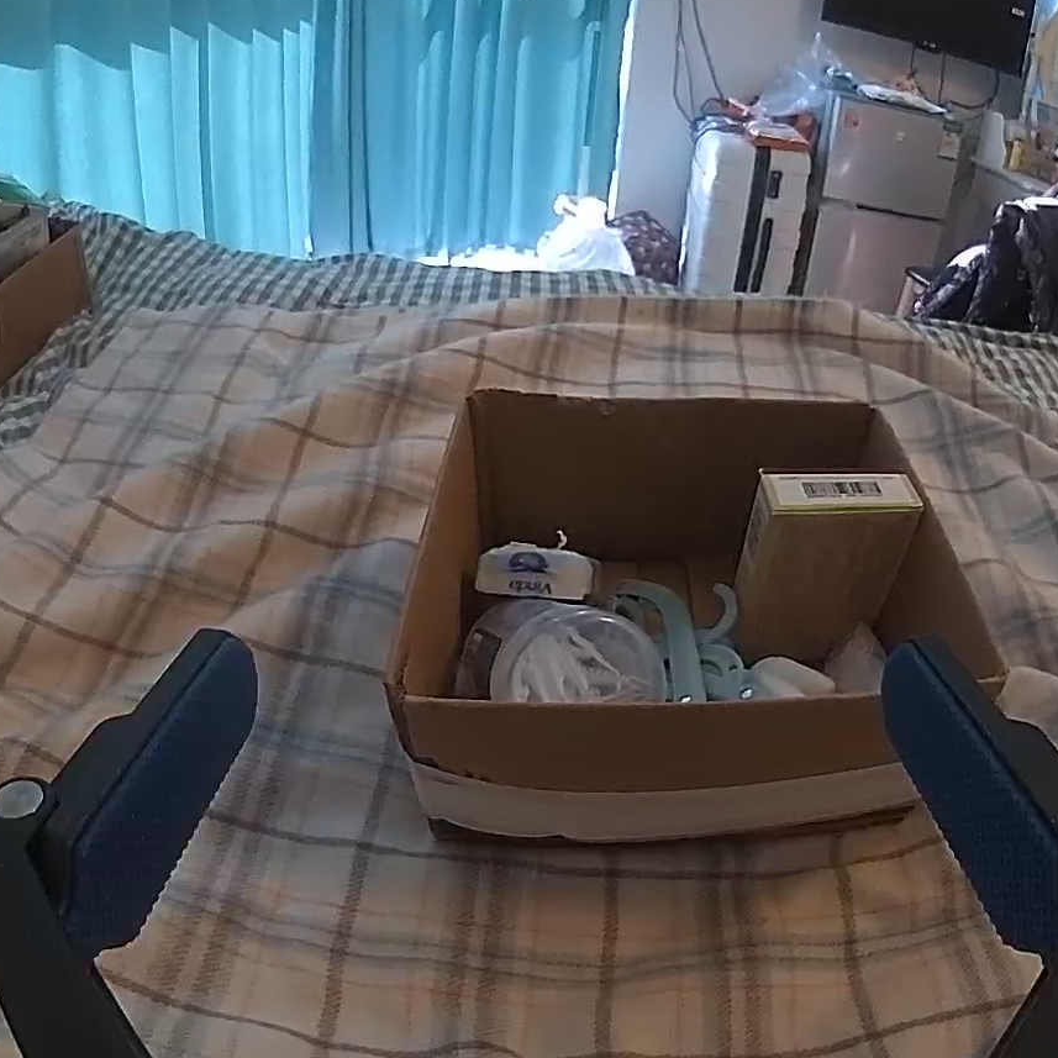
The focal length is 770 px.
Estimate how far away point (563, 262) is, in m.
1.925
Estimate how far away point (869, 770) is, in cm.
25.8
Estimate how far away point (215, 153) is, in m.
1.565
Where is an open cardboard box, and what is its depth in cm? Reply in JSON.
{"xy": [659, 751], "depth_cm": 23.9}
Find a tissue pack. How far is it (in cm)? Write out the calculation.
Position in the image: (532, 574)
Opposite edges: (478, 566), (594, 577)
Span in pixels = sqrt((594 - 478)^2 + (577 - 566)^2) = 117 px
Physical span: about 5.4 cm
Distance from the camera = focal length * physical span / span in pixels = 770 * 5.4 / 117 = 35.5 cm
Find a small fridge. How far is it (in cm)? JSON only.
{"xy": [888, 183], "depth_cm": 207.9}
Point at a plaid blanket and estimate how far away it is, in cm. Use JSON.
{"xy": [129, 566], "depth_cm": 34.6}
